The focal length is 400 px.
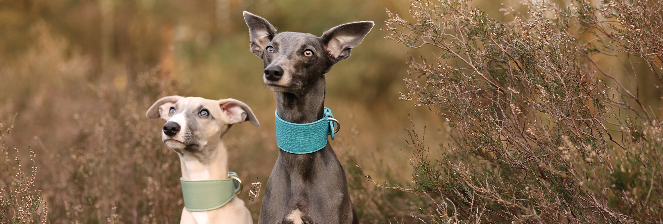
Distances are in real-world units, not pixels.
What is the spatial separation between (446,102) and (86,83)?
316 inches

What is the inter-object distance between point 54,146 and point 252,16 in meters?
5.06

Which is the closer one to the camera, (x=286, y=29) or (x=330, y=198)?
(x=330, y=198)

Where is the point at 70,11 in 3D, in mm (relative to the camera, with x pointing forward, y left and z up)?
(13180, 8637, 3328)

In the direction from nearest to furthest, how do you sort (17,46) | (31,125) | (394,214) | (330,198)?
(330,198), (394,214), (31,125), (17,46)

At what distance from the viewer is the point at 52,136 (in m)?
6.79

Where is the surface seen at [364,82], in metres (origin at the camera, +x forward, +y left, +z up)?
(11.97, -1.00, 0.88)

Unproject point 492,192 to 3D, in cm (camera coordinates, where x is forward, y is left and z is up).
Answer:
(247, -100, -50)

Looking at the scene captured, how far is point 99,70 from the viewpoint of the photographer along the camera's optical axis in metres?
13.2

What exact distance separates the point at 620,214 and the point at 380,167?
2588mm

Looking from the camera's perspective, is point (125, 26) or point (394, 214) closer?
point (394, 214)

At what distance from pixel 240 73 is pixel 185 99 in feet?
32.0

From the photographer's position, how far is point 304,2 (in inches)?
477

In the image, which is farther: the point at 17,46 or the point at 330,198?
the point at 17,46

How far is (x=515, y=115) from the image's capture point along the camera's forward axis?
292 centimetres

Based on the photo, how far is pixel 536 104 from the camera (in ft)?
8.66

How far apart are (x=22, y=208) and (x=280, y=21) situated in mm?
10301

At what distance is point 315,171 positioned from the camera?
269 cm

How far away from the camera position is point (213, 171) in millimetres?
3188

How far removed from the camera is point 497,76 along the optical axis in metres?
3.27

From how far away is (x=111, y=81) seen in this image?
31.7 ft

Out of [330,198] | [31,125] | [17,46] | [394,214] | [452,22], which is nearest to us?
[330,198]

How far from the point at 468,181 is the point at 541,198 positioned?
1.59 ft
